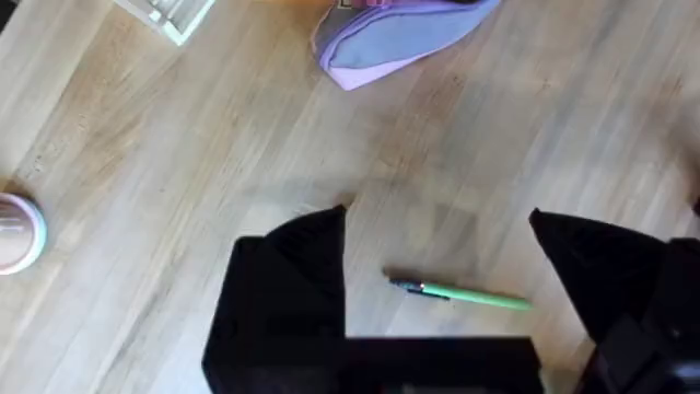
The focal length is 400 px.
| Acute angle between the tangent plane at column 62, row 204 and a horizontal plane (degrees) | 0 |
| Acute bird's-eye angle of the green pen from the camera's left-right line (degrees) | 10 |
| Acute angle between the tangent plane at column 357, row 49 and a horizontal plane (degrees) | 72 |
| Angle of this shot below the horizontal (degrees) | 86 |
